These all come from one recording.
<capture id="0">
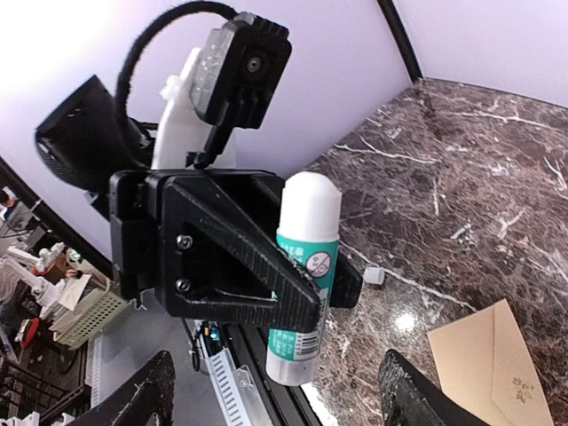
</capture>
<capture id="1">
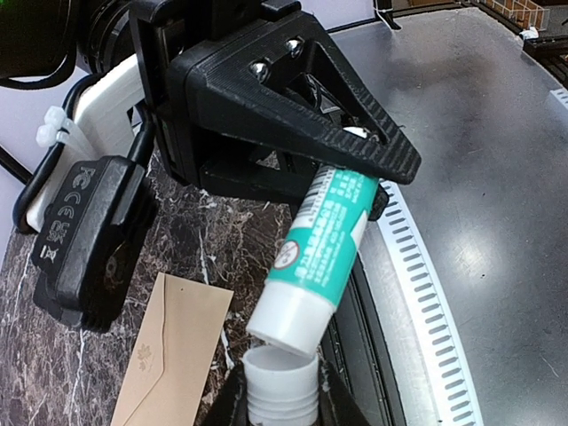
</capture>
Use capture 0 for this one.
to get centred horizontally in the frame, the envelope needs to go left.
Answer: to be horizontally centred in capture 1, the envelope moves right.
